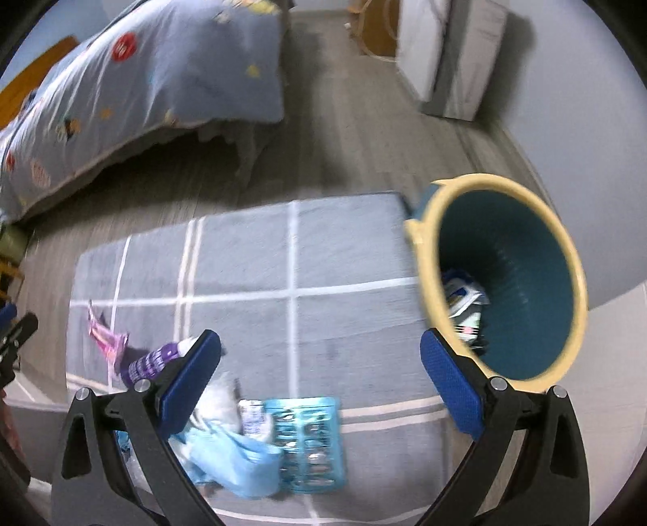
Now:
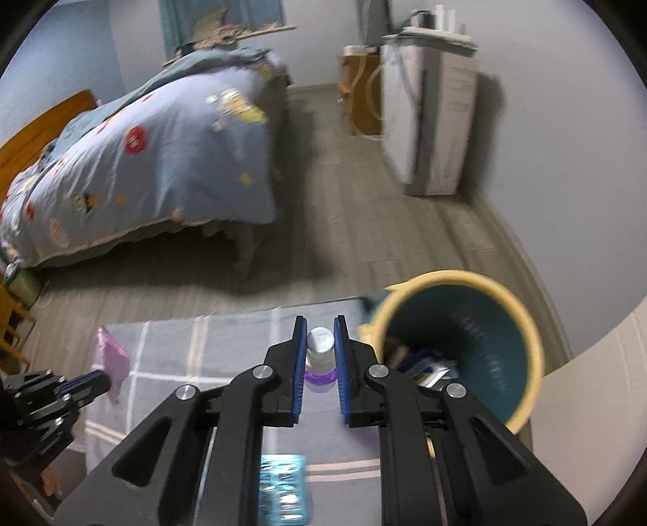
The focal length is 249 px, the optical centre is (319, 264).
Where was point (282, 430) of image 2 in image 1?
[305, 364]
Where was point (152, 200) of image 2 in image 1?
[141, 105]
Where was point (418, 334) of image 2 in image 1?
[450, 249]
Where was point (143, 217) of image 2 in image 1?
[131, 128]
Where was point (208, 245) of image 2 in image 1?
[203, 157]
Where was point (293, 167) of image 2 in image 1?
[298, 79]
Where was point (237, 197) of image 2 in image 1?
[241, 92]
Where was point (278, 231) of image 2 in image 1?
[283, 138]
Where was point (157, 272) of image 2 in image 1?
[147, 192]
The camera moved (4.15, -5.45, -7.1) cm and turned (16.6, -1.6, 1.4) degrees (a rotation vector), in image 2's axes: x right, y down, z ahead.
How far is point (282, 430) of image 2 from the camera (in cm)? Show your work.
In image 1: (305, 364)
Lens distortion: too large to triangulate
Depth by eye ≈ 25.0 cm
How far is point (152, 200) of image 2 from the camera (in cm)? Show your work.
In image 1: (141, 105)
Lens distortion: too large to triangulate
Depth by eye ≈ 53.5 cm
